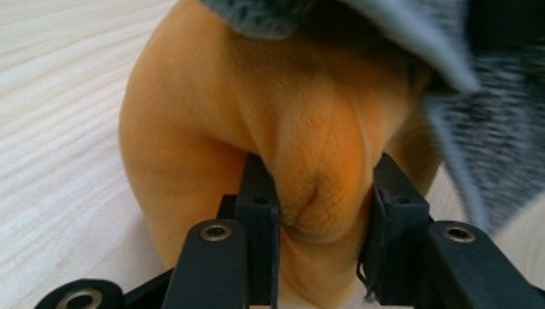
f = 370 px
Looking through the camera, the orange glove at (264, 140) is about eight centimetres away.
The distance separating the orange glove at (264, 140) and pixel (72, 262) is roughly eleven centimetres.
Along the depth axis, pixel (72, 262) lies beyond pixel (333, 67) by seven centimetres.
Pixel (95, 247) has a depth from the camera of fifteen centimetres.
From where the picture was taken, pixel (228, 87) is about eight centimetres away.
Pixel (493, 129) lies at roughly ten centimetres from the camera.
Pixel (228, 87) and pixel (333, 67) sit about two centimetres from each other.
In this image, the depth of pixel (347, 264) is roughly nine centimetres.
